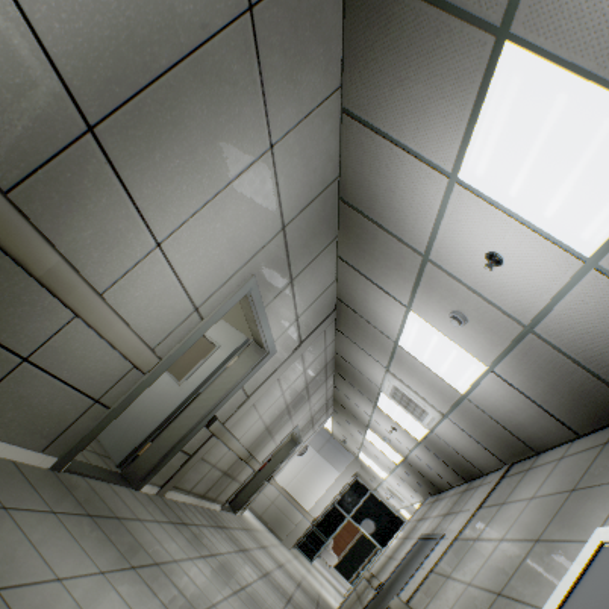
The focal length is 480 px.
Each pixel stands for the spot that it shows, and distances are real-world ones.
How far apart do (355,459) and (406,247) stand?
1154cm

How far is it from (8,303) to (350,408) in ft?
28.1

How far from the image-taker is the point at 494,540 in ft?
14.5

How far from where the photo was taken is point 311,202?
421 centimetres

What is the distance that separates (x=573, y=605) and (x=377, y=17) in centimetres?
333

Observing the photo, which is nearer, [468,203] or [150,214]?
[150,214]

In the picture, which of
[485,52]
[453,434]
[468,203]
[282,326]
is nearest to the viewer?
[485,52]

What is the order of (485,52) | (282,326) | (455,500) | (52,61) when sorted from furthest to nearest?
(455,500), (282,326), (485,52), (52,61)

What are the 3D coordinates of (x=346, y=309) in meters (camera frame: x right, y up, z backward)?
(0.54, -0.09, -6.39)

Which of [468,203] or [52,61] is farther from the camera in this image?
[468,203]

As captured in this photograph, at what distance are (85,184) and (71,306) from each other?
0.71m

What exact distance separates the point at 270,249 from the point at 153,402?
2.59 m

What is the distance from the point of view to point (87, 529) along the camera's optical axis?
3.14 m

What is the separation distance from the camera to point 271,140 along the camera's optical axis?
325 cm

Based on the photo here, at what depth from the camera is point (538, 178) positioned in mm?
2830

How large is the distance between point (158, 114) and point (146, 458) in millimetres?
3889

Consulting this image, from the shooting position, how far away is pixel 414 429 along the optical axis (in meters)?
8.04

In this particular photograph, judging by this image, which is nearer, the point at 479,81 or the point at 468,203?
the point at 479,81

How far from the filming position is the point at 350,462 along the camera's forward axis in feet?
47.6

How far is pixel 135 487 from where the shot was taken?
5037 millimetres

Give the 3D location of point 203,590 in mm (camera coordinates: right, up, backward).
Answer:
(-889, -2515, -4078)

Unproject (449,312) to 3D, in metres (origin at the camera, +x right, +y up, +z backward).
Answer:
(1.35, -0.09, -4.57)

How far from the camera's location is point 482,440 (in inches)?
245
